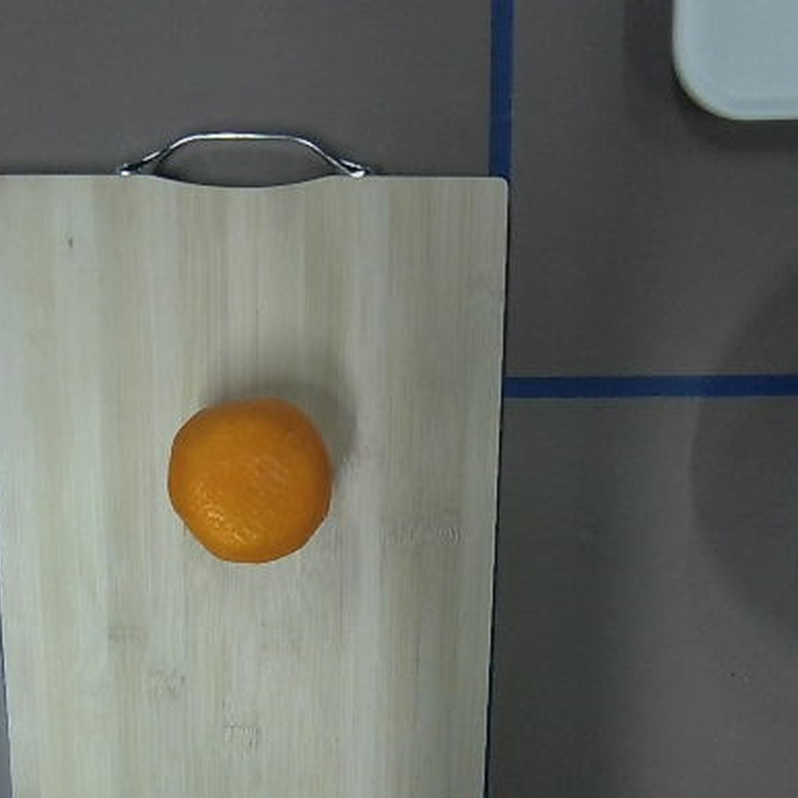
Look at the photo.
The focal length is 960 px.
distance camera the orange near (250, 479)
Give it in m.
0.386 m, roughly.
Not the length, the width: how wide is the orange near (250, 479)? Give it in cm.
Somewhere near 6.9 cm.
